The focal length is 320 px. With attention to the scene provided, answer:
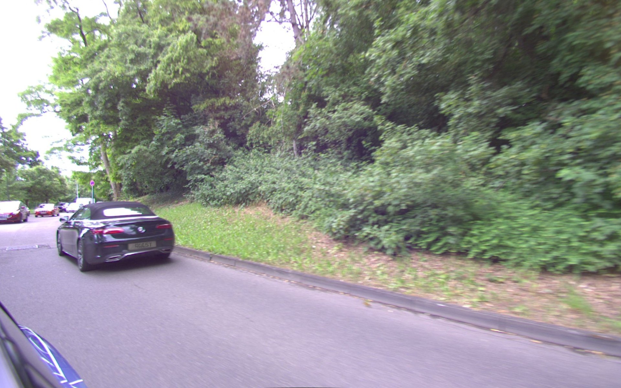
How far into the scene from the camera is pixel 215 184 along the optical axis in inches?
528

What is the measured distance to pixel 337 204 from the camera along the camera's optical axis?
274 inches

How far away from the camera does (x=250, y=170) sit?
13.4 m

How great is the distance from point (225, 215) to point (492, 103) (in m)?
8.33

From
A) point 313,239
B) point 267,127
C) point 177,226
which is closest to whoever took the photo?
point 177,226

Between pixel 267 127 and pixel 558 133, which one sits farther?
pixel 267 127

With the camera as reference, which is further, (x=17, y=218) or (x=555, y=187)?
(x=17, y=218)

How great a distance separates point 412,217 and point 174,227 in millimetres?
4688

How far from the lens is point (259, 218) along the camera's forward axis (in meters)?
9.73

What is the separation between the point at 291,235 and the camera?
776 cm

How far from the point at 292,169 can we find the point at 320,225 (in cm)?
273

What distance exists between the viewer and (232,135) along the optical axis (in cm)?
1787

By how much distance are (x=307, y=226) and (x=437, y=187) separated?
3448mm

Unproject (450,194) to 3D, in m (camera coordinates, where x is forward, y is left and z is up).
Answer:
(5.58, -2.51, -0.03)

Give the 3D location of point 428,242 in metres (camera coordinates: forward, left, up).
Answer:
(5.44, -2.06, -0.82)

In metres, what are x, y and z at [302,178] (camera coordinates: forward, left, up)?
(8.73, 0.07, 0.37)

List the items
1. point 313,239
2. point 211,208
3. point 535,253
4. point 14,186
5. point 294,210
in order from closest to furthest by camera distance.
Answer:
1. point 535,253
2. point 313,239
3. point 294,210
4. point 211,208
5. point 14,186

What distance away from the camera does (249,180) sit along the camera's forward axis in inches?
452

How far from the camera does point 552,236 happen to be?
4.48 metres

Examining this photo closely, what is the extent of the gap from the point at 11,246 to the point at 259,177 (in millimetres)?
8331

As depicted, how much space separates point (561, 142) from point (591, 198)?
87 cm

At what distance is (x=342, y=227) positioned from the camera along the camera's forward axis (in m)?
6.29

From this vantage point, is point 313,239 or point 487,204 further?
point 313,239
